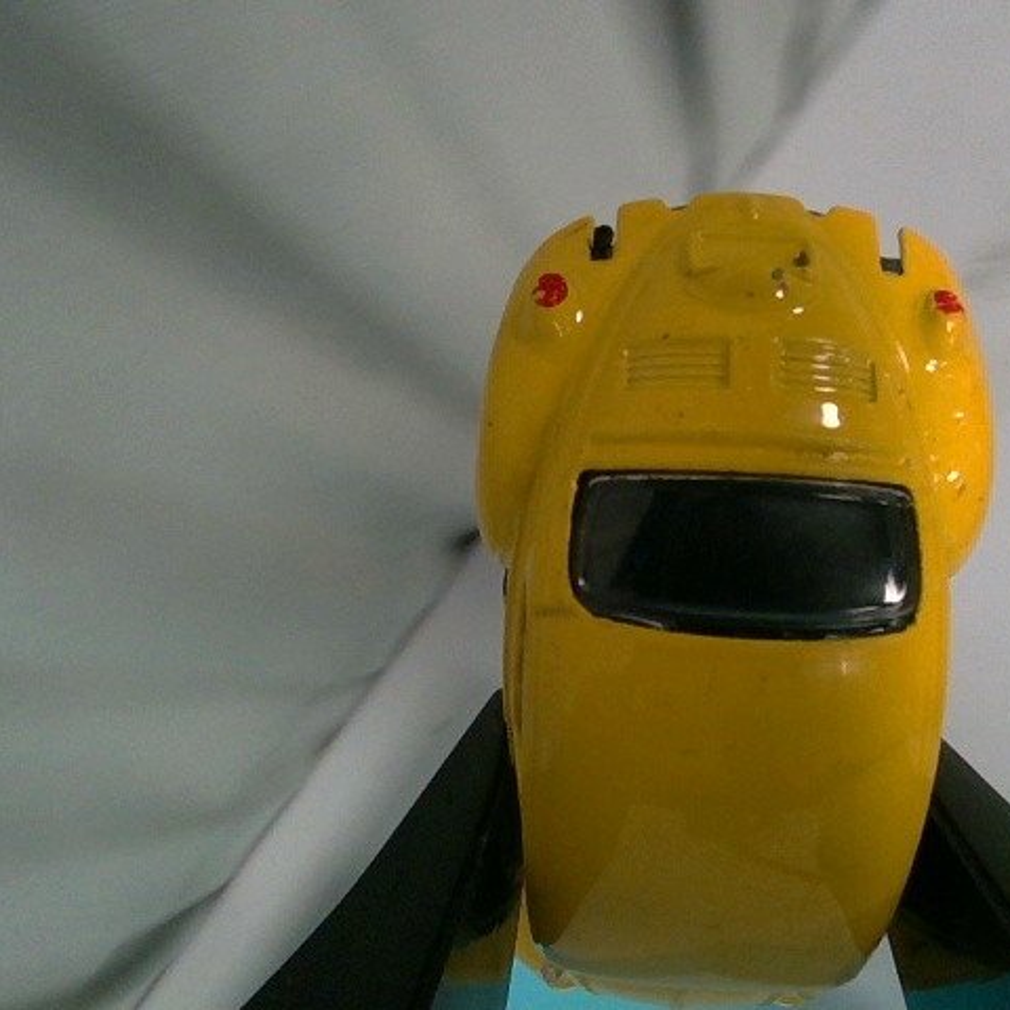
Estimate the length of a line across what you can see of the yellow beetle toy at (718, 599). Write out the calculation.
Actual span ≈ 3.6 cm
Edges: (506, 599), (947, 599)
Span in the image = 947 - 506 = 441 px
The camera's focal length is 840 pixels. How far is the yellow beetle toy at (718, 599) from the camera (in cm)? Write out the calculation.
Distance from the camera = focal length × actual span / span in the image = 840 × 3.6 / 441 = 6.9 cm
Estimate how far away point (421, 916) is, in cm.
6.3
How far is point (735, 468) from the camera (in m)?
0.067
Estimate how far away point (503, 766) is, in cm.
7.6
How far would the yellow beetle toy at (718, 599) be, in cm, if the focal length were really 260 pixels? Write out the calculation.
Distance from the camera = focal length × actual span / span in the image = 260 × 3.6 / 441 = 2.1 cm
